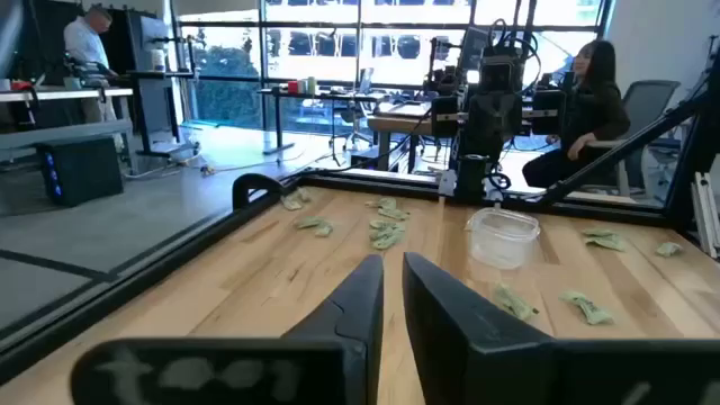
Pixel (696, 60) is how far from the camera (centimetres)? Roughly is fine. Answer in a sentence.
The estimated depth of pixel (696, 60) from the camera is 317 cm.
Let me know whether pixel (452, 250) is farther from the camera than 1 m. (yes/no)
No
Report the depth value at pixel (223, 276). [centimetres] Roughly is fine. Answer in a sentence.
Seen from the camera, pixel (223, 276) lies at a depth of 45 cm.
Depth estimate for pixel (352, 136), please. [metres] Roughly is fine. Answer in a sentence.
The z-distance from the camera to pixel (352, 136) is 3.76 m.
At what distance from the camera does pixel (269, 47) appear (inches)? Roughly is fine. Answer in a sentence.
The camera sees pixel (269, 47) at a depth of 160 in.
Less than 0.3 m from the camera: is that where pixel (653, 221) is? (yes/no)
No
